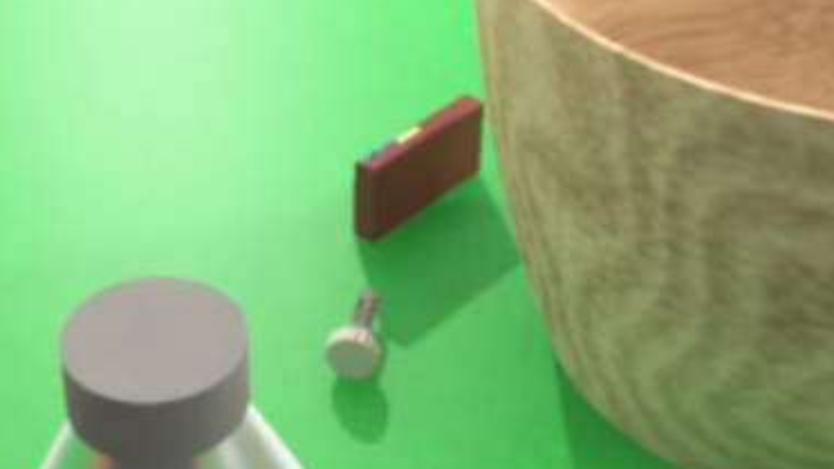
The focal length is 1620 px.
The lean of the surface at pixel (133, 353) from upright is 90°.
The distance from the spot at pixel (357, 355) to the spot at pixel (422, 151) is 8 cm.
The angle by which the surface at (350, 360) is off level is 90°.
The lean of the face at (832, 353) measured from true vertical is 13°.
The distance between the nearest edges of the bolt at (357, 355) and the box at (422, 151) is 3 cm.
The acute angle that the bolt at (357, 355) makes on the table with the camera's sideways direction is 80°.
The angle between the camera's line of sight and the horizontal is 38°.
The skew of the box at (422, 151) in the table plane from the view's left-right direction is 50°.
